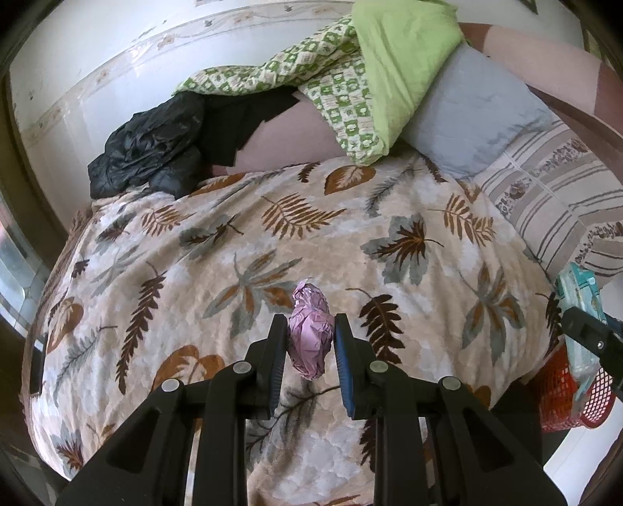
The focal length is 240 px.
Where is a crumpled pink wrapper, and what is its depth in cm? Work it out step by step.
Position in the image: (311, 335)
Edges: (289, 328), (333, 332)
Span in the image = sqrt((333 - 289)^2 + (332 - 328)^2) = 44 px
Actual span ≈ 2.1 cm
Distance from the camera = focal length * actual span / span in the image = 240 * 2.1 / 44 = 11.5 cm
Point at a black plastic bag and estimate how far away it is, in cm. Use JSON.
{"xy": [148, 151], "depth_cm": 50.6}
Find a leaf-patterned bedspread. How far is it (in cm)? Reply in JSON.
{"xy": [233, 241], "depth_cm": 42.1}
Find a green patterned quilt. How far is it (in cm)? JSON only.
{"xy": [343, 97], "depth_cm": 53.6}
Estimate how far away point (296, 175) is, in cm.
59.0
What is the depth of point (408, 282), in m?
0.324
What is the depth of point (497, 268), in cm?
30.9
